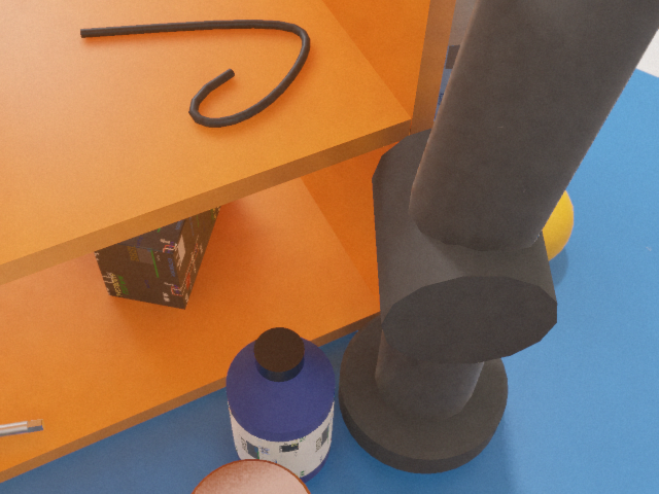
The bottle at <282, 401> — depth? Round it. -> 51 cm.
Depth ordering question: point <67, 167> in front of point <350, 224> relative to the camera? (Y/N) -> Y.
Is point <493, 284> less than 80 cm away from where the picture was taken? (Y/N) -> Y.
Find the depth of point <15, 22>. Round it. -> 52 cm.
